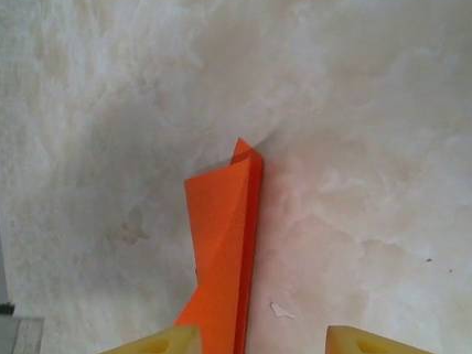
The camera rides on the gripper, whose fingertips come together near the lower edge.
the small white fleck at (279,311) ahead of fingertips along the tool axis:
0.099 m
the small white fleck at (279,311) left/right from fingers:
right 0.009 m
